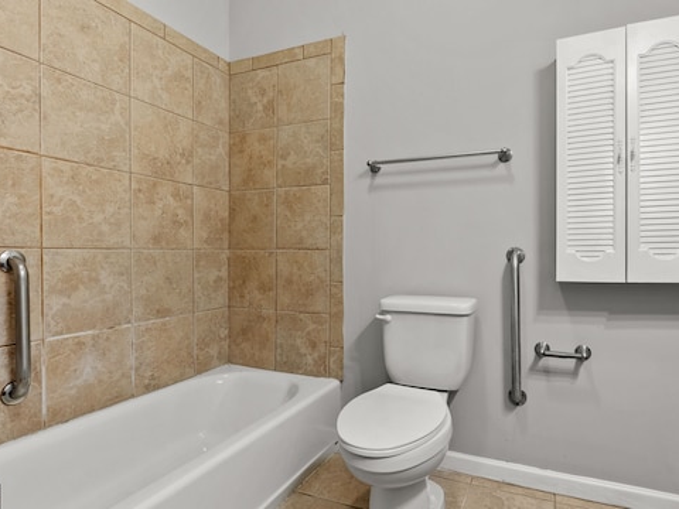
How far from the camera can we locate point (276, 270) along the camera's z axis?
2.18 meters

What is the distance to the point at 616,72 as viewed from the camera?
1367mm

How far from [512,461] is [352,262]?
114 cm

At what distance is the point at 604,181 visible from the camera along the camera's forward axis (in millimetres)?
1396

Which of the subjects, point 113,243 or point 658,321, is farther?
point 113,243

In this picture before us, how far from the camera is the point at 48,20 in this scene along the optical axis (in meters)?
1.54

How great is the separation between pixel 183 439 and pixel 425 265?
1.34 meters

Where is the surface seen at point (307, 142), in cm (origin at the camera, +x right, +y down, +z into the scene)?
(-16, -58, 209)

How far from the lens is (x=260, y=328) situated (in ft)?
7.34

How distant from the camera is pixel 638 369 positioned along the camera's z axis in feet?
4.80

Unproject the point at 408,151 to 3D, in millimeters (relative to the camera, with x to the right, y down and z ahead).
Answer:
(328, -483, 1875)

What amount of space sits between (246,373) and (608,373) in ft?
5.50

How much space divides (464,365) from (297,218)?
3.58 feet

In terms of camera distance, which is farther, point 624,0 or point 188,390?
point 188,390

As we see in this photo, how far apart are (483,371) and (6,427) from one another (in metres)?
1.75

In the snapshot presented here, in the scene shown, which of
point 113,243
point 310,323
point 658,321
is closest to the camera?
point 658,321

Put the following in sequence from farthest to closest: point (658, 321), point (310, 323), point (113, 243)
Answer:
point (310, 323) > point (113, 243) > point (658, 321)

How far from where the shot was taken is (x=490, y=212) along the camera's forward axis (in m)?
1.70

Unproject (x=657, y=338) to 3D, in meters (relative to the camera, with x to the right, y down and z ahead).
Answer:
(1.22, 0.32, 1.43)

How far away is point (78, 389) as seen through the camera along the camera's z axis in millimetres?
1636

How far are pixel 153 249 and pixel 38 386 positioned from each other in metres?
0.66

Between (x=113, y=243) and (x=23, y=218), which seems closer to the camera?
(x=23, y=218)

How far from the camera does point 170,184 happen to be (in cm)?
199
